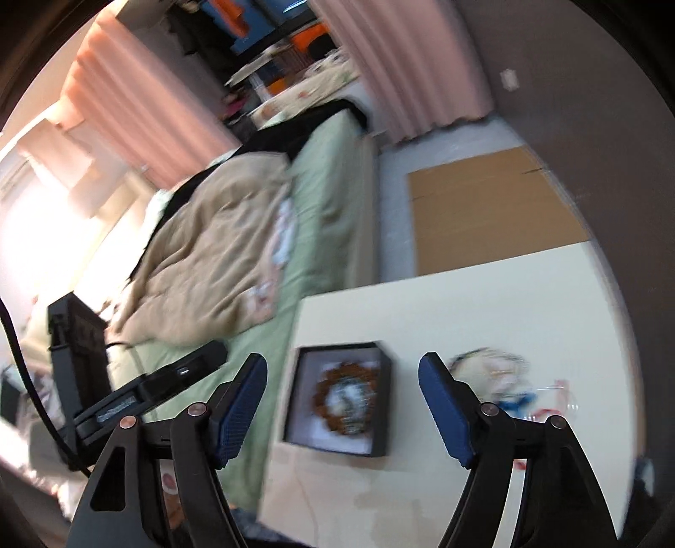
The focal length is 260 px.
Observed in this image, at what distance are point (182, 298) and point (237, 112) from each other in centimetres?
207.9

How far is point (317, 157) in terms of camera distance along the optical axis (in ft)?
2.595

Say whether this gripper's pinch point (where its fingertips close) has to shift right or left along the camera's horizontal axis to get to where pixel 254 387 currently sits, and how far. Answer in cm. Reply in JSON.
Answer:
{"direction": "left", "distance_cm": 3.6}

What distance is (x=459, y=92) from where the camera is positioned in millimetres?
1055

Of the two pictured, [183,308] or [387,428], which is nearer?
[387,428]

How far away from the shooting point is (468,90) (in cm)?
101.5

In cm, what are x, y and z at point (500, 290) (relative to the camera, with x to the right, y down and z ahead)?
(18.8, 0.0, 26.6)

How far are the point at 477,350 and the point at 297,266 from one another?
0.364 meters

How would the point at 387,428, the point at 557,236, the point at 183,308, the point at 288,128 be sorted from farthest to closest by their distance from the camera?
the point at 288,128
the point at 557,236
the point at 183,308
the point at 387,428

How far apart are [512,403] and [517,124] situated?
1.390 meters

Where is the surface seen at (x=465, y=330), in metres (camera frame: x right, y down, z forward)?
(0.141, 0.045, 0.267)

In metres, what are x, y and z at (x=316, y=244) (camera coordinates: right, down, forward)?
(-0.051, -0.096, 0.541)

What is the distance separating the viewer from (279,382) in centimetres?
36.7

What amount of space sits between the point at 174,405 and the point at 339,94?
5.574 feet

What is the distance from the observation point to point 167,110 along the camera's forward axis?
1.223 metres

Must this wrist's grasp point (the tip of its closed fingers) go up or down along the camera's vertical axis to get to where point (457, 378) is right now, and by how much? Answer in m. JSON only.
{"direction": "down", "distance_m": 0.056}

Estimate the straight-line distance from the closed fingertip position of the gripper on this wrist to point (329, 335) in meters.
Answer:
0.234

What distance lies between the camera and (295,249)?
53.9cm

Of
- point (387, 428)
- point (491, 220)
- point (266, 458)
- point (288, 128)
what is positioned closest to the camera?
point (387, 428)

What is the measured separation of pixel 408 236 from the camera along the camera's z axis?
1.011 meters

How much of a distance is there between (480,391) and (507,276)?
0.467ft

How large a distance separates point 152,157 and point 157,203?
111.9 centimetres

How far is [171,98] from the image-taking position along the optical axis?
114.7cm

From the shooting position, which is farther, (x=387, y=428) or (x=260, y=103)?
(x=260, y=103)

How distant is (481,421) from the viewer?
68 mm

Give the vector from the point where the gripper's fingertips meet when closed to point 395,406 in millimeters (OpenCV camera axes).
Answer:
(58, 92, 132)

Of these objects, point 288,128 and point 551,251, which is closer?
point 551,251
